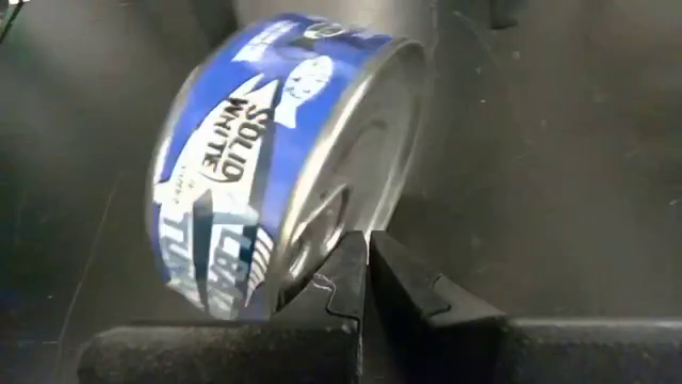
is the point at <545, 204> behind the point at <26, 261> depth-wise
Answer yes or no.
No
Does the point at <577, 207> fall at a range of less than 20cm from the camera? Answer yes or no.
Yes
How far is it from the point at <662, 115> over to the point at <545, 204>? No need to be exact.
6cm
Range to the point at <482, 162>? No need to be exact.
14cm
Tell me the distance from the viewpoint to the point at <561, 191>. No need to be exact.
13cm
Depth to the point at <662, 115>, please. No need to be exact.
13cm
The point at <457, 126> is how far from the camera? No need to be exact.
15cm
